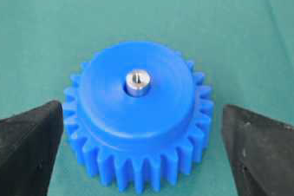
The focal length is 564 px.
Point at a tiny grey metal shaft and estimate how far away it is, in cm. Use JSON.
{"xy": [137, 82], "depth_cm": 28.1}
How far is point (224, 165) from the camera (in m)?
0.31
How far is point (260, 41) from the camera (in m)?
0.35
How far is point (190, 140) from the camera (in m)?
0.29
